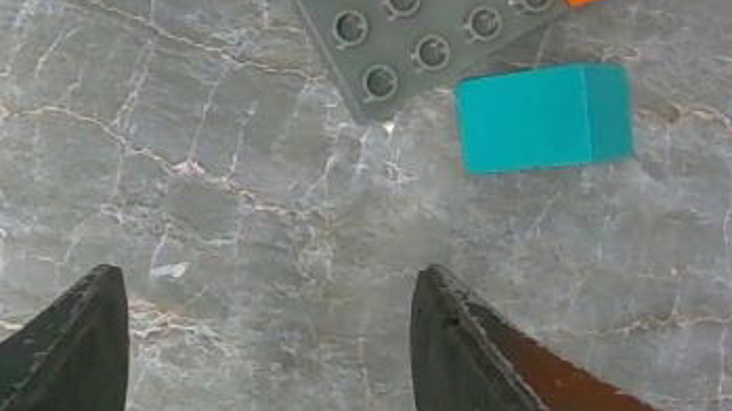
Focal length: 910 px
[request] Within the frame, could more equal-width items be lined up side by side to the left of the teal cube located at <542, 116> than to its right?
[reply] Yes.
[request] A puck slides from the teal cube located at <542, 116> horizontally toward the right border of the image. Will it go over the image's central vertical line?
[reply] No.
